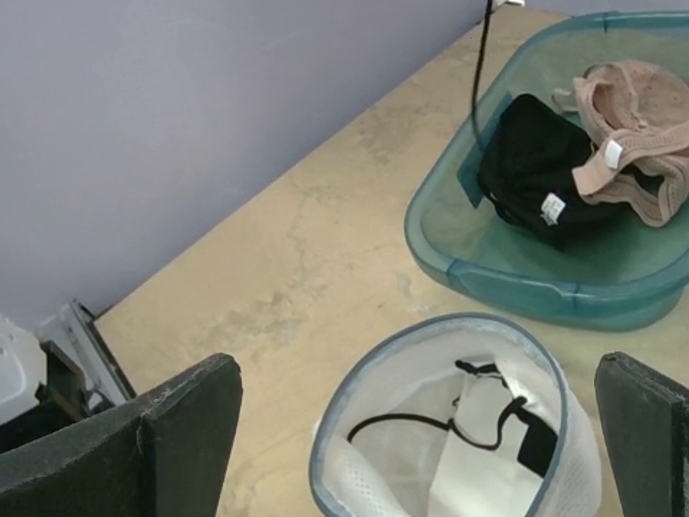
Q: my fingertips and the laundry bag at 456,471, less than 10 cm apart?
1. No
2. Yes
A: 1. No
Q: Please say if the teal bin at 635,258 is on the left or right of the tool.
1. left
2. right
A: 2. right
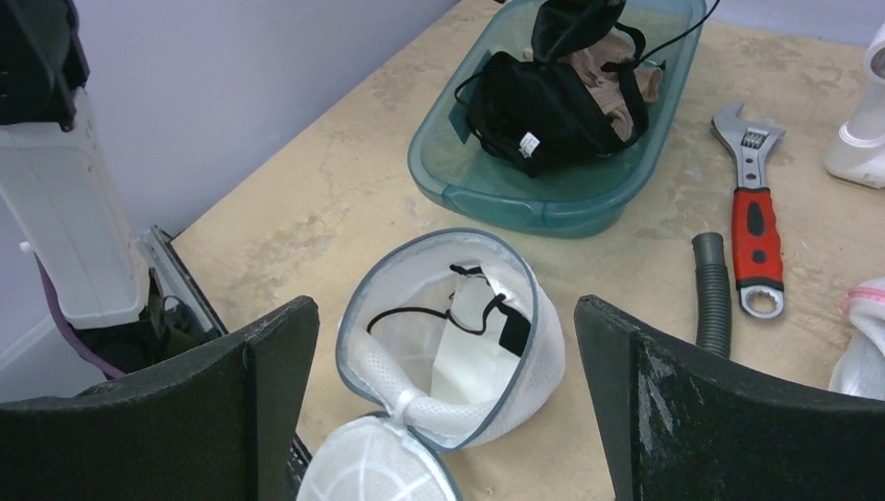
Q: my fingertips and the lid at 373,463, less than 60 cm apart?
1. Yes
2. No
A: 1. Yes
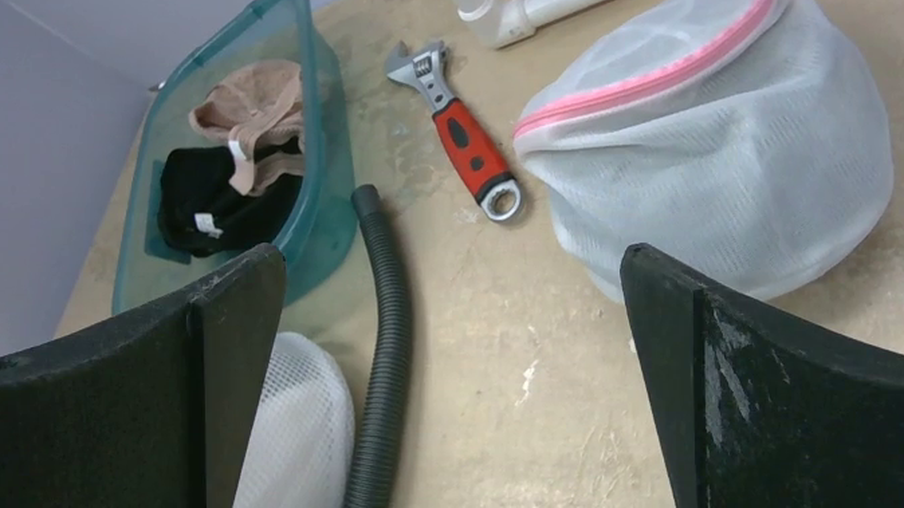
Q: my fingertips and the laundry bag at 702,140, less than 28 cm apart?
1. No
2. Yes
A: 2. Yes
